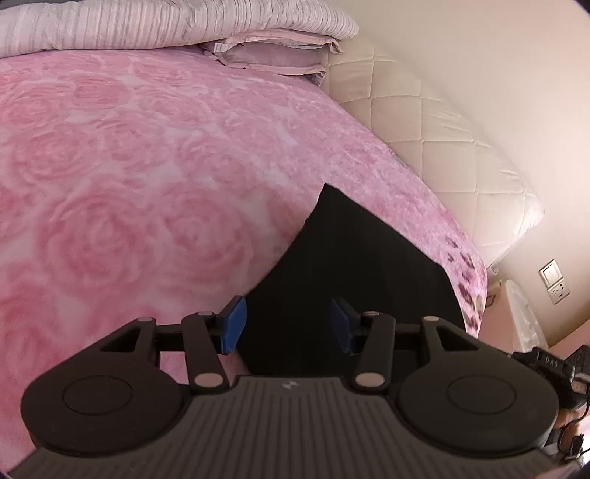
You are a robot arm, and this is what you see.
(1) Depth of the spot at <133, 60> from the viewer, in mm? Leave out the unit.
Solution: 411
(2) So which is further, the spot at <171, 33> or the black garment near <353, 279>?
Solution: spot at <171, 33>
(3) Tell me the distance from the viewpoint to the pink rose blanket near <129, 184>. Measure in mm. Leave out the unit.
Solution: 255
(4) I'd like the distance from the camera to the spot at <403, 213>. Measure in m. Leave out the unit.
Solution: 0.535
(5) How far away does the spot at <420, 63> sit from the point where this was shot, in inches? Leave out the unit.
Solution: 31.7
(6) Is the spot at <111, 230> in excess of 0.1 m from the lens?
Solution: Yes
